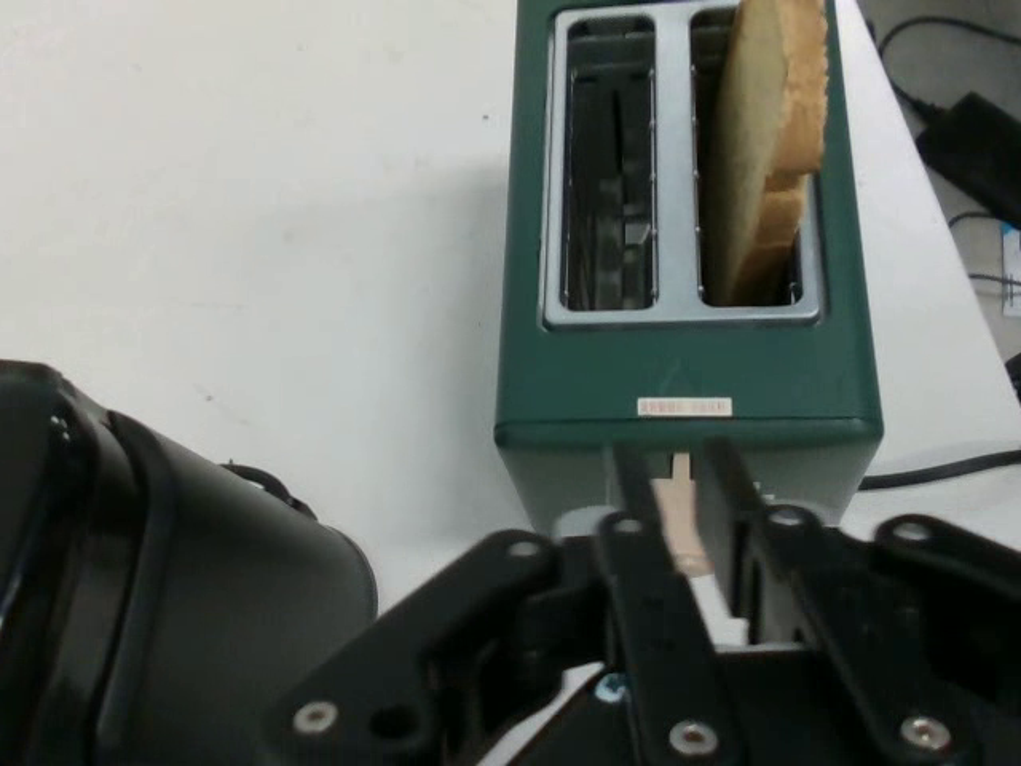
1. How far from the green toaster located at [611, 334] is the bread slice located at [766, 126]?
3.3 inches.
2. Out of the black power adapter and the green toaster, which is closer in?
The green toaster.
